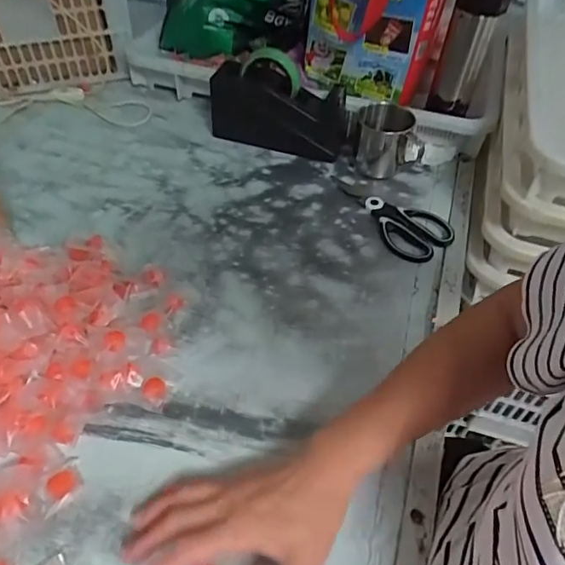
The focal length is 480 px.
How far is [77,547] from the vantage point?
1.217ft

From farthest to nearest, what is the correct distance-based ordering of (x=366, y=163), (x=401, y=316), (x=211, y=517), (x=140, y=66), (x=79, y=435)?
(x=140, y=66) > (x=366, y=163) > (x=401, y=316) > (x=79, y=435) > (x=211, y=517)

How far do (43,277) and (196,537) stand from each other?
0.291 meters

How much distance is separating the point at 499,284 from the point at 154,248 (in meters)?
0.464

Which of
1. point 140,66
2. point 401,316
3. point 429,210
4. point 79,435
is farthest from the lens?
point 140,66

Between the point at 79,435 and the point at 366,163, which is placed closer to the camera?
the point at 79,435

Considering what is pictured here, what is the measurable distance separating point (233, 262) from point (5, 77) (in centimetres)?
54.4

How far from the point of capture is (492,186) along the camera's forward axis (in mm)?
645

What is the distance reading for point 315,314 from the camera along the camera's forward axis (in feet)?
1.762

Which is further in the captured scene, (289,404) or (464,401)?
(289,404)

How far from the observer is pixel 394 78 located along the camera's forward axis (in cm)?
72.4

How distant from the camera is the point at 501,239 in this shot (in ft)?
1.993

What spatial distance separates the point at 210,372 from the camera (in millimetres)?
478

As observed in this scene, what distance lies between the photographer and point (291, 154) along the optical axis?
2.398 ft

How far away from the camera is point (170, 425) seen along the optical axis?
0.438 m

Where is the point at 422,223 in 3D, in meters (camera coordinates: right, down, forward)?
(0.186, -0.078, 0.639)

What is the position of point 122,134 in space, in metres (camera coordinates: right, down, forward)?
(-0.255, -0.236, 0.765)

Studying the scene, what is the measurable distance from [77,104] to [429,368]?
2.353 ft

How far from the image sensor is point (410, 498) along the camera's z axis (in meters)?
0.401

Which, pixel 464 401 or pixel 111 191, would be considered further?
pixel 111 191

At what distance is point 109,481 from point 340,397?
21.7 centimetres

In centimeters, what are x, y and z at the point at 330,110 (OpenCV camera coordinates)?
(7.3, -26.1, 72.9)

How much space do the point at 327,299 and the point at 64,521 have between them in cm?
33.0
